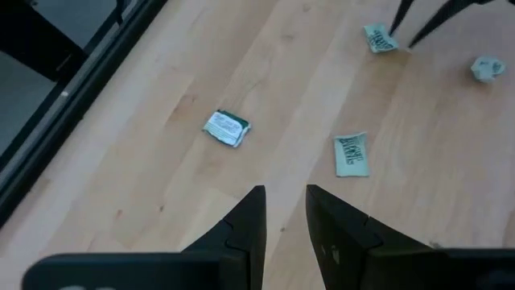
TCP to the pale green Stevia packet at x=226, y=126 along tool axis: 8.2 inches
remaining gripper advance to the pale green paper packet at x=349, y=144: 7.1 inches
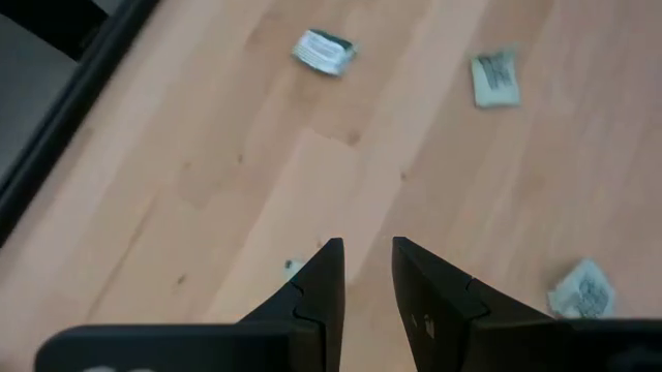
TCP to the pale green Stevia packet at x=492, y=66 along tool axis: 7.9 inches
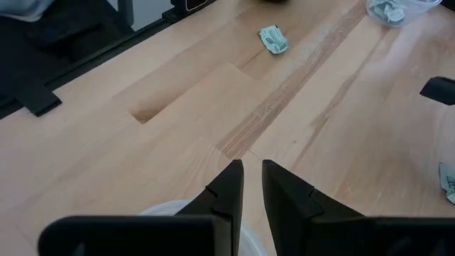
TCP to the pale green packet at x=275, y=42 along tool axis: 9.3 inches
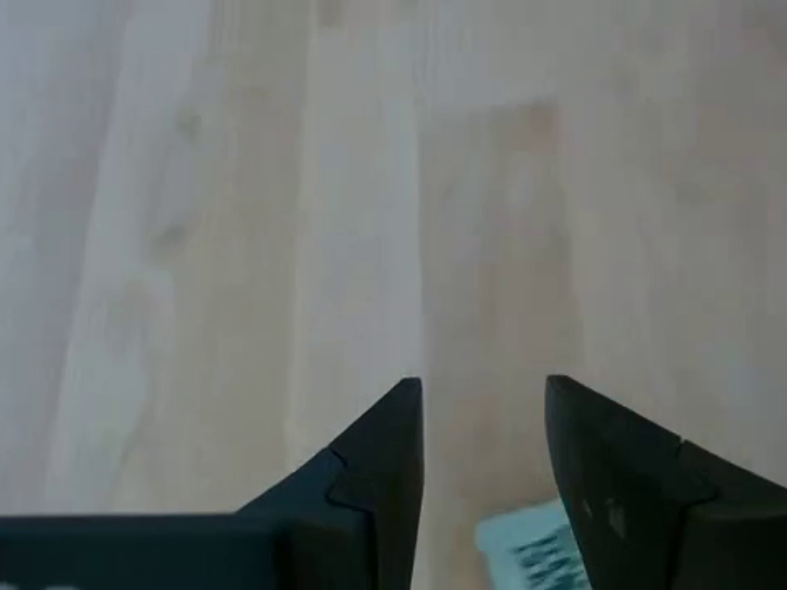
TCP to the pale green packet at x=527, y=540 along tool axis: 0.7 inches
